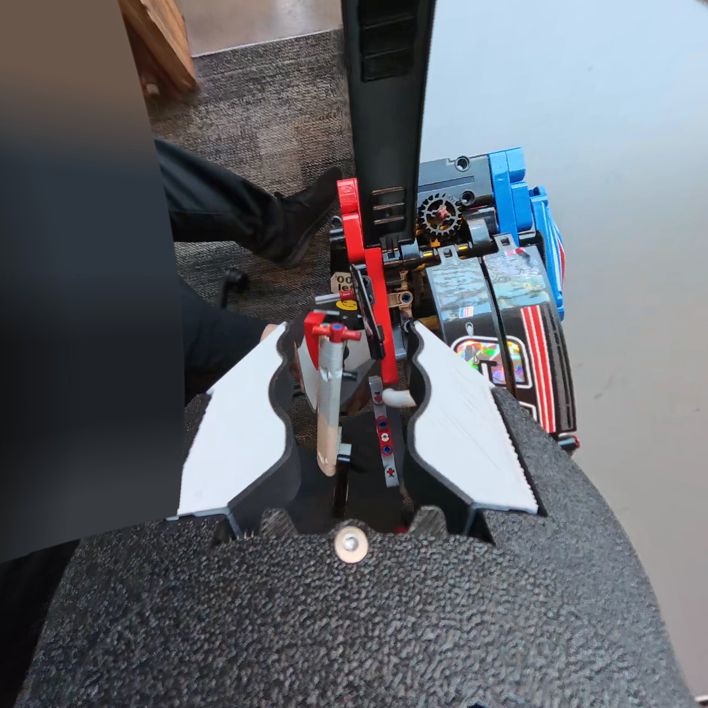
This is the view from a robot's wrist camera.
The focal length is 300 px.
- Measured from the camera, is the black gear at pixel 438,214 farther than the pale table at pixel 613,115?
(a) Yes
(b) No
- b
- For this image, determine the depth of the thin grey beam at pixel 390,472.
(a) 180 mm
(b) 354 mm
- a
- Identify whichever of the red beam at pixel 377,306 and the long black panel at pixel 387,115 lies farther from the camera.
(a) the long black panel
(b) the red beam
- b
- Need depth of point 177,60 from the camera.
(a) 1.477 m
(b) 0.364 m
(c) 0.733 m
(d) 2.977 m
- c
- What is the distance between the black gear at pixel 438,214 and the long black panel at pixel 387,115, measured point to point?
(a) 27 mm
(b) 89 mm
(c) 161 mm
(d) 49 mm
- d
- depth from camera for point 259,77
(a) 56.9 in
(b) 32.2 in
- b
